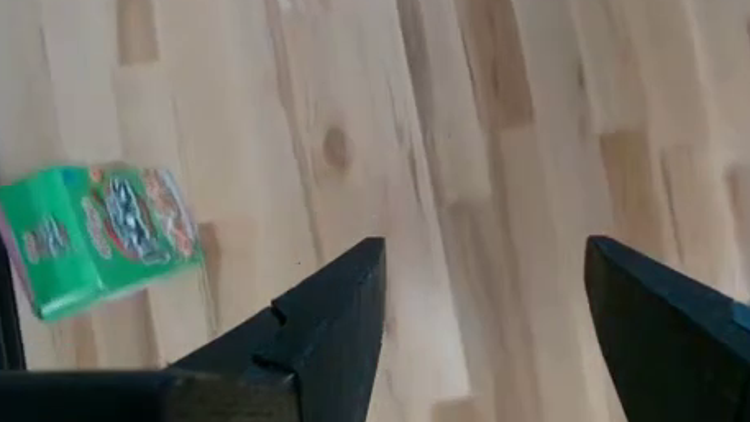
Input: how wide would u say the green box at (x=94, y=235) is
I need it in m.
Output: 0.076 m
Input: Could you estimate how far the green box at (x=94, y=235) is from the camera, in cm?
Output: 28.8 cm
